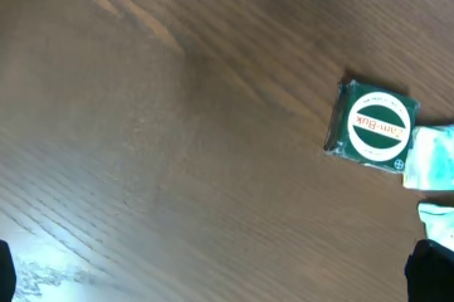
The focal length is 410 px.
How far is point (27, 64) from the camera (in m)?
0.319
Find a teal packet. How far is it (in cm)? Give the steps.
Position in the image: (450, 164)
Endpoints: (452, 126), (452, 190)
Span in pixels = 190 - 126 = 64 px
Physical span ≈ 5.3 cm
Distance = focal length * physical span / span in pixels = 410 * 5.3 / 64 = 34.0 cm
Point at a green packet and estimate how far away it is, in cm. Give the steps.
Position in the image: (372, 120)
Endpoints: (332, 115), (410, 136)
Span in pixels = sqrt((410 - 332)^2 + (136 - 115)^2) = 81 px
Physical span ≈ 6.5 cm
Distance = focal length * physical span / span in pixels = 410 * 6.5 / 81 = 32.9 cm
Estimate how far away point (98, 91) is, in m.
0.325
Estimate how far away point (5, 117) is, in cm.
31.3
